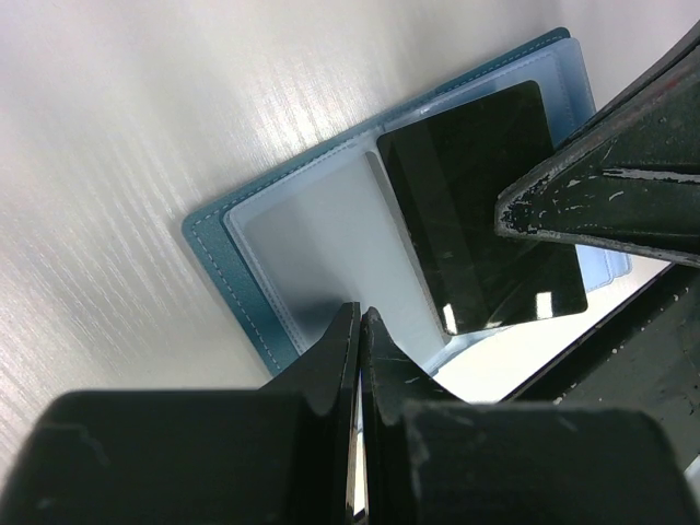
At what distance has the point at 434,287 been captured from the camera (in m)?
0.164

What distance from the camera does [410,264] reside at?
6.44 inches

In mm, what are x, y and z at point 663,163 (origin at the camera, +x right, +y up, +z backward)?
(87, 28, -119)

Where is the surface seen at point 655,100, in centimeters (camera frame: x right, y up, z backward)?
(7.9, 4.3, -11.2)

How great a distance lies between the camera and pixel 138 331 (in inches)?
5.14

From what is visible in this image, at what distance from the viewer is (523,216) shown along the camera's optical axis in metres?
0.141

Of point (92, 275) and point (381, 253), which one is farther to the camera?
point (381, 253)

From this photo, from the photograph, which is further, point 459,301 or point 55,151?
point 459,301

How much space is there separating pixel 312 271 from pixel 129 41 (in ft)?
0.283

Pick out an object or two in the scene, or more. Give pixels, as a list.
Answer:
- clear plastic sleeve [317,241]

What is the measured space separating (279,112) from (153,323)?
78 millimetres

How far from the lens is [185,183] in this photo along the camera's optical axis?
0.129 metres

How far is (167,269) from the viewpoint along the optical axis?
0.131 meters

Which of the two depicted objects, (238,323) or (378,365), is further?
(238,323)

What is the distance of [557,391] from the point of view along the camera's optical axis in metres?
0.218

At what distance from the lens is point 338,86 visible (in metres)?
0.144

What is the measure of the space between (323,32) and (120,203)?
0.084 metres

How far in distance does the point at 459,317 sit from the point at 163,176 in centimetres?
11.5
